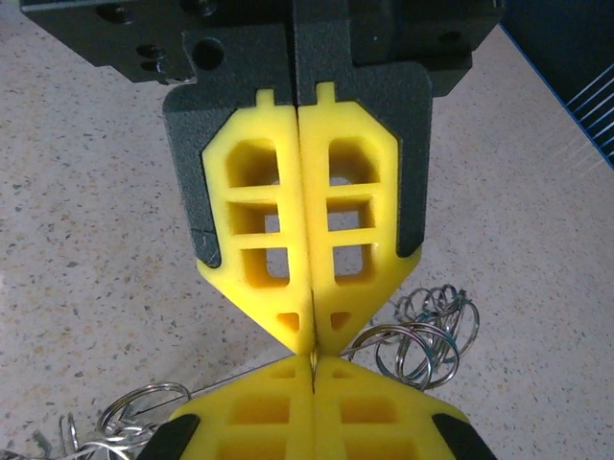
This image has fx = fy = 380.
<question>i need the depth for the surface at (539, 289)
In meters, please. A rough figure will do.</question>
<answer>0.33 m</answer>
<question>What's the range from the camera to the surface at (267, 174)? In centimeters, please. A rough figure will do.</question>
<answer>9 cm</answer>
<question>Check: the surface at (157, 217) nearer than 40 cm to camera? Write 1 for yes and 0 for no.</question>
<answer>1</answer>
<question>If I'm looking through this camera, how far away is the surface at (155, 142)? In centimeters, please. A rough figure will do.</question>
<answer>28 cm</answer>
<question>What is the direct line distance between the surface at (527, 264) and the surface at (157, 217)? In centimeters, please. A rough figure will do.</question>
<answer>32 cm</answer>
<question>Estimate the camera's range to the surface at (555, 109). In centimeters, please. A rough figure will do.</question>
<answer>56 cm</answer>
